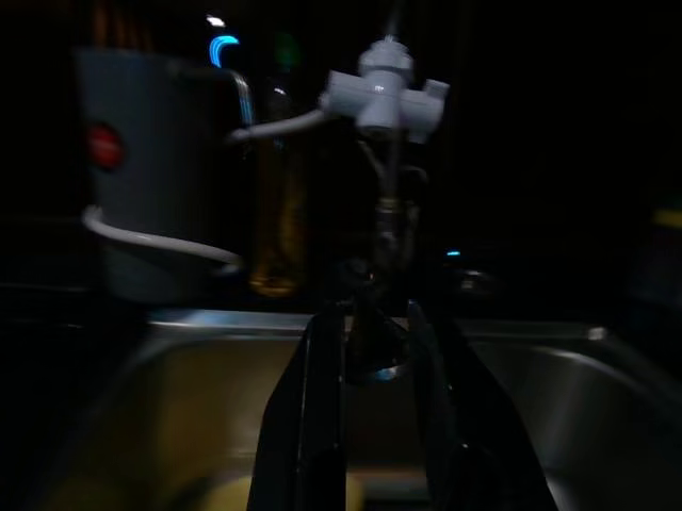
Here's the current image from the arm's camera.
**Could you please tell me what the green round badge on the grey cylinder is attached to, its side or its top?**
Its side, but the badge is red, not green.

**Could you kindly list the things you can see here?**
A metal sink, a tap with a white fitting, a grey cylinder, a white hose, a bottle and dark gripper fingers.

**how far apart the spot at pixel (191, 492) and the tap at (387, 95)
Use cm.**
41.4 centimetres

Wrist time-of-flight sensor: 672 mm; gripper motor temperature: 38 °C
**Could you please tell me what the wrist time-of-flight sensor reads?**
It reads 672 mm.

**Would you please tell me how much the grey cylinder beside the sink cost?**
Sorry, I can't tell its price from a photo.

